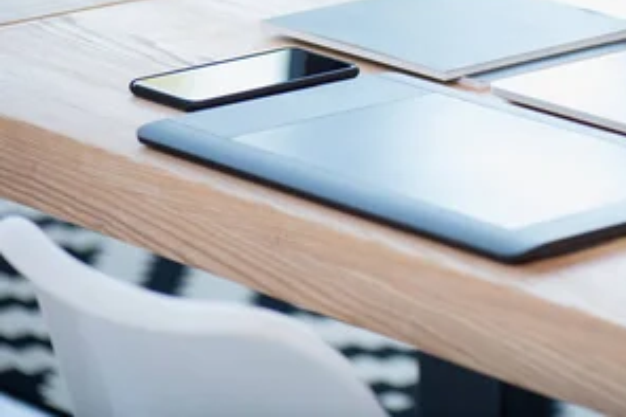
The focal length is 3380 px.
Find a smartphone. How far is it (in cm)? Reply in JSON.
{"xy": [242, 79], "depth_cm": 247.2}
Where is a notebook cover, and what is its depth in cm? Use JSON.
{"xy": [453, 28], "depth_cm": 261.8}
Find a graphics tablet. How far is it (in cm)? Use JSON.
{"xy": [455, 164], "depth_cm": 227.6}
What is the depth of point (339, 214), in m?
2.207
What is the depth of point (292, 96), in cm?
243.7
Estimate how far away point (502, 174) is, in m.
2.257
